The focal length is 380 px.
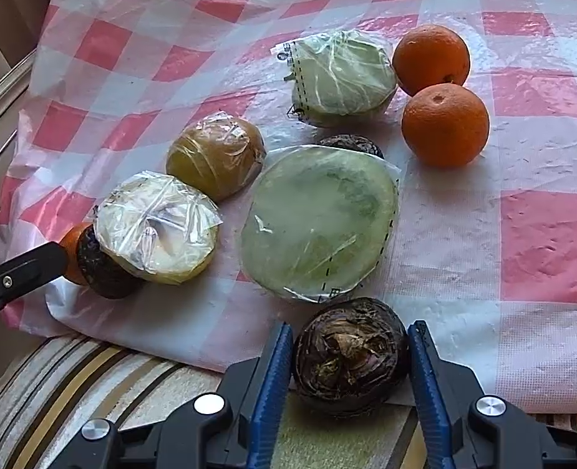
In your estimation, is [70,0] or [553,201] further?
[70,0]

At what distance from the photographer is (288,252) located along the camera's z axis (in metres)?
0.14

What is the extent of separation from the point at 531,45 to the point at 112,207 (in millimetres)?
289

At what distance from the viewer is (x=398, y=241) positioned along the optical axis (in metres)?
0.15

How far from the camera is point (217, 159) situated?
0.20 metres

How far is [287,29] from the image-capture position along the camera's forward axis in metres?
0.36

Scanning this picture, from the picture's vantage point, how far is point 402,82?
192 mm

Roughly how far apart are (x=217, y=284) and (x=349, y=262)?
0.08 m

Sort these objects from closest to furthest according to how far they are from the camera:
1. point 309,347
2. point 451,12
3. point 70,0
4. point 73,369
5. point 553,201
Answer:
point 309,347, point 553,201, point 73,369, point 451,12, point 70,0

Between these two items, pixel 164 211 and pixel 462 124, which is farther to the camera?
pixel 164 211

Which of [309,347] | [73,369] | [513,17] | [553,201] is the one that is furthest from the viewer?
[513,17]

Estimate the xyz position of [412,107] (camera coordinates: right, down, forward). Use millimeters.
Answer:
(54, -58, 160)

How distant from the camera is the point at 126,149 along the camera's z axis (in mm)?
316

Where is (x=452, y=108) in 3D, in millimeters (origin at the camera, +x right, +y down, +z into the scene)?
(68, -54, 147)

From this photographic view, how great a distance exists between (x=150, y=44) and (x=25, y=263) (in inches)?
13.20

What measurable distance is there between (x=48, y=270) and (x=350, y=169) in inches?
6.33

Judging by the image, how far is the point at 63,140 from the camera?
1.189 feet

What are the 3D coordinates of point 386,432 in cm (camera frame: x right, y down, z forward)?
(2.9, 6.3, 10.7)

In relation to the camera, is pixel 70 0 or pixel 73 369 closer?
pixel 73 369

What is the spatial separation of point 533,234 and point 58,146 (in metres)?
0.43

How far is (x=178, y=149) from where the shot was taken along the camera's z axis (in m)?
0.21

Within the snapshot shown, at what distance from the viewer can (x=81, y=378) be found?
0.16 meters

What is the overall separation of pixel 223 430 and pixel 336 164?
0.10 meters
